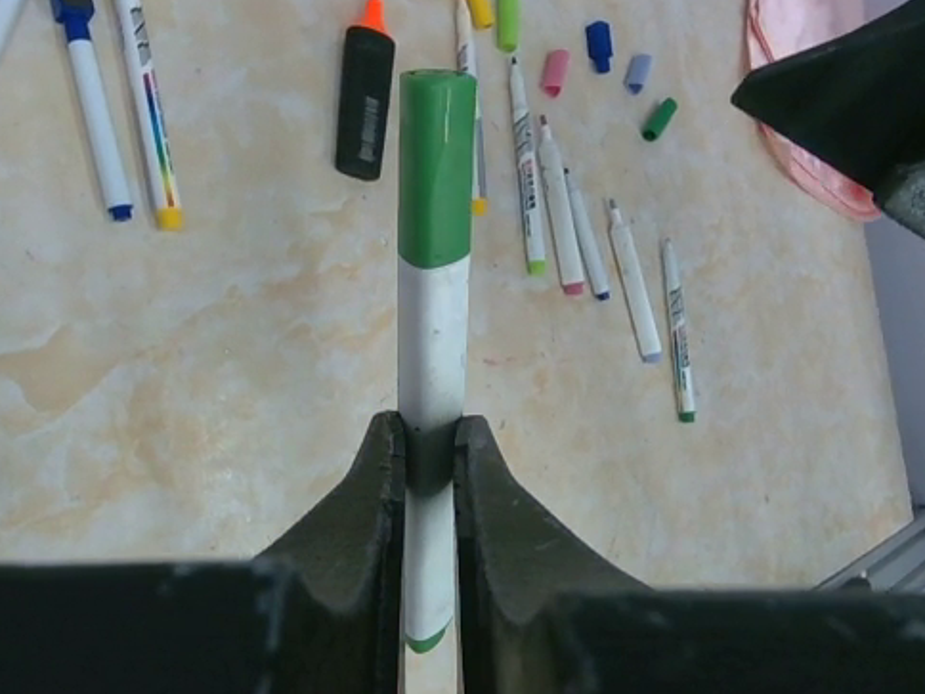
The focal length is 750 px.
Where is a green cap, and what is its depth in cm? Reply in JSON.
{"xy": [436, 98], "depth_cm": 11.2}
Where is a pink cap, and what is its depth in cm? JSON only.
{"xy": [560, 60], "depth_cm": 47.5}
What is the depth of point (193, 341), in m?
0.312
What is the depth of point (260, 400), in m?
0.327
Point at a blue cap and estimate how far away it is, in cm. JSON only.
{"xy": [599, 33], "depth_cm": 50.3}
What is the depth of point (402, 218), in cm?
12.3
